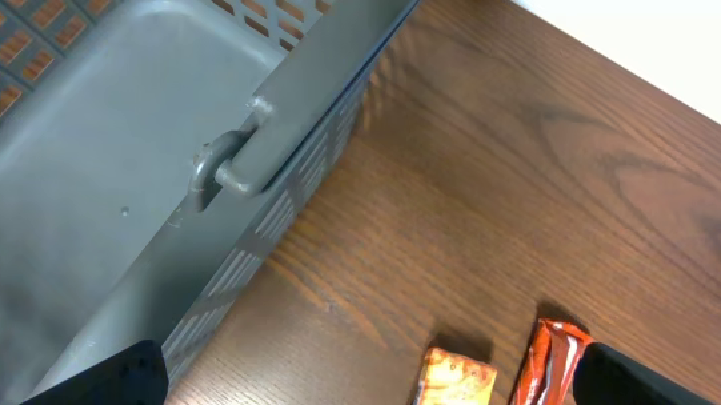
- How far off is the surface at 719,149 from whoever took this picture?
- 41.0 cm
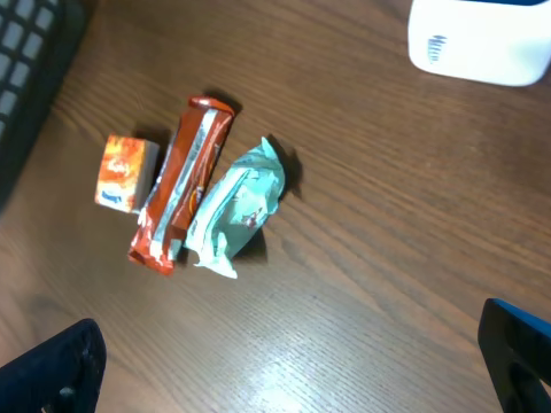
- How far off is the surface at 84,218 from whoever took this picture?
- 42.9 cm
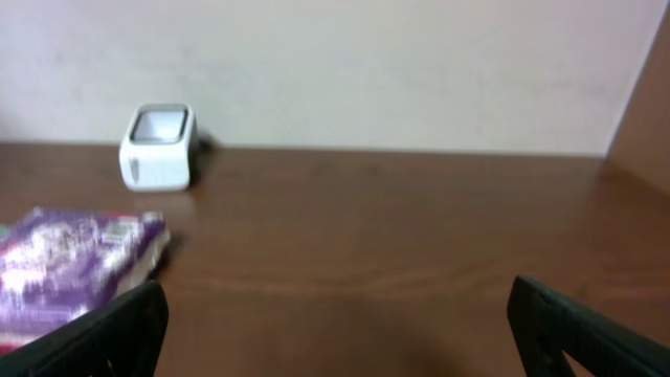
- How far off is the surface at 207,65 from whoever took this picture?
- 54.6 cm
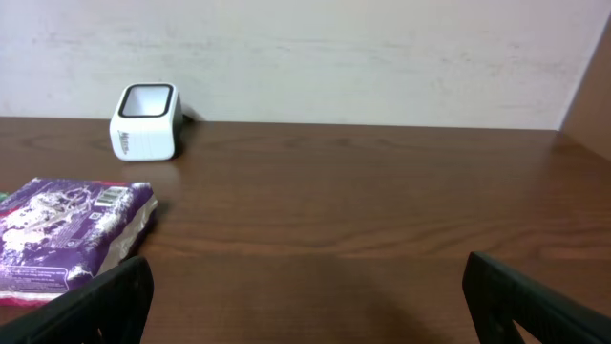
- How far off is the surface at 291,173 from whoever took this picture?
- 45.4 cm
